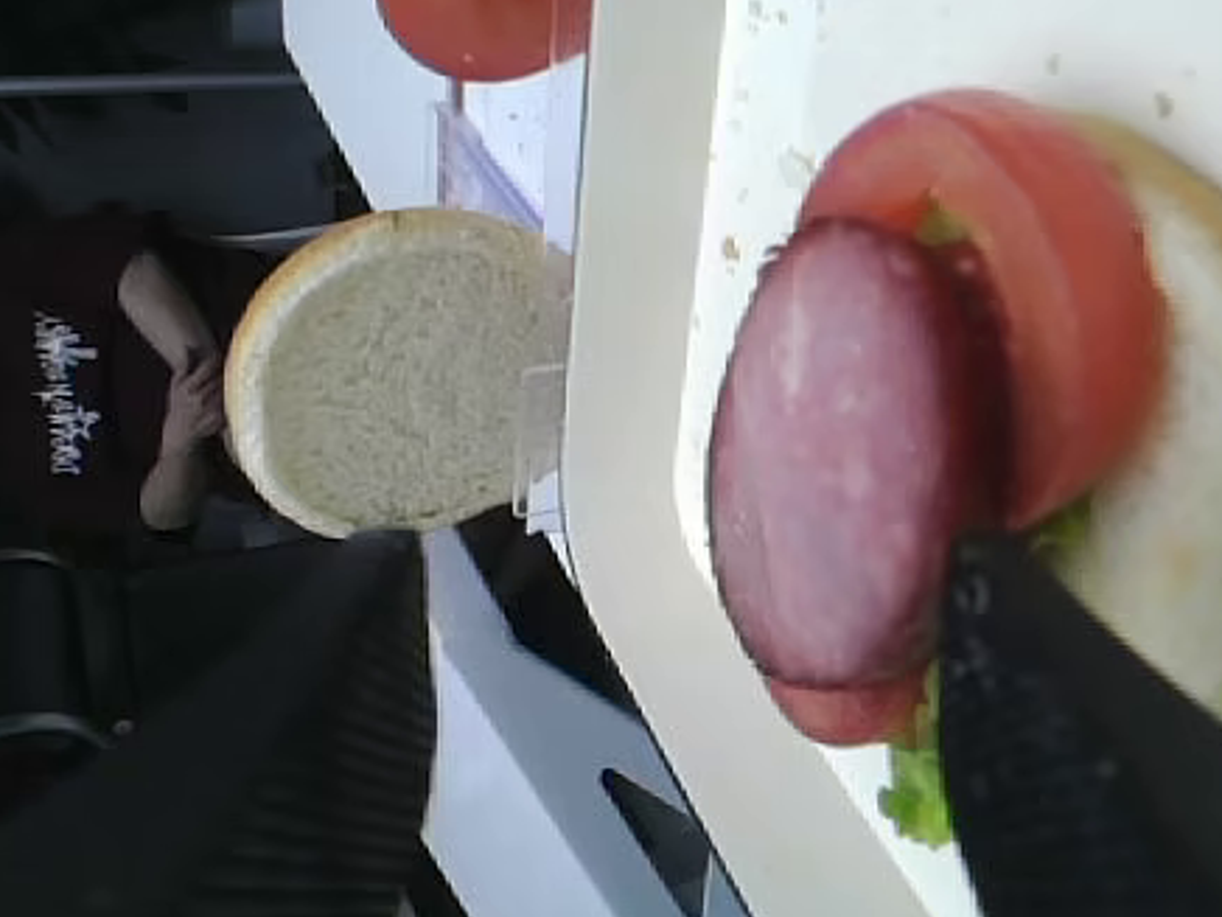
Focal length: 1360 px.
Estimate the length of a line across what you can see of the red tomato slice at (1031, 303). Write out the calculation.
Actual size ≈ 4.8 cm
Endpoints: (897, 107), (1130, 447)
Size in the image = √((1130 − 897)² + (447 − 107)²) = 412 px
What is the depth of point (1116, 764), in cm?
8.0
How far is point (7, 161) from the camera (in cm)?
347.2
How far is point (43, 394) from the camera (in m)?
1.977
